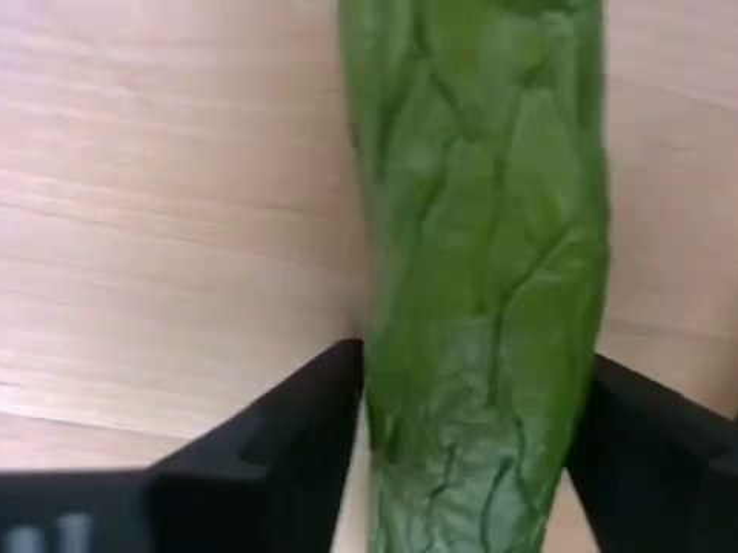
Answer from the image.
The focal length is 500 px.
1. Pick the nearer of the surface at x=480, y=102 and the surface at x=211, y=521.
the surface at x=211, y=521
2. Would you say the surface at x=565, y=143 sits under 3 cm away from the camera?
no
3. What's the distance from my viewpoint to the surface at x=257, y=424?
6.8 cm
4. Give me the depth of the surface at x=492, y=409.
7.7 cm
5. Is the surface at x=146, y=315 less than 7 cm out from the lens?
no
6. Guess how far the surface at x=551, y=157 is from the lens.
6.8 cm
